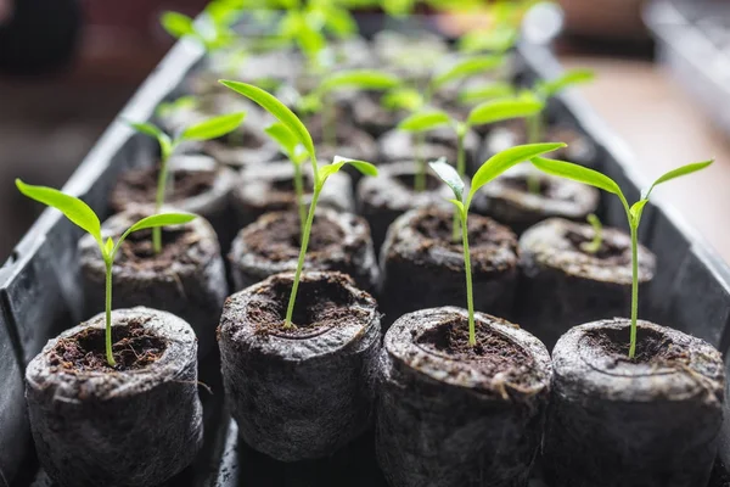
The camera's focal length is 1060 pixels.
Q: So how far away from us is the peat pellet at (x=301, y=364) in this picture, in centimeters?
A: 25.2 centimeters
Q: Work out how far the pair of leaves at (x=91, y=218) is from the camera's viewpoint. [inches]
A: 9.8 inches
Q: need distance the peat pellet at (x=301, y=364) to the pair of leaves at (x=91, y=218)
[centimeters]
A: 6.0 centimeters
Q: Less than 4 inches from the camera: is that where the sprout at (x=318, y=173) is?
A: No
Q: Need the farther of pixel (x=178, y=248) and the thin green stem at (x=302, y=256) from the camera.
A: Pixel (x=178, y=248)
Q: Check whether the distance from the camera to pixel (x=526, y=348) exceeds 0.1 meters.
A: Yes
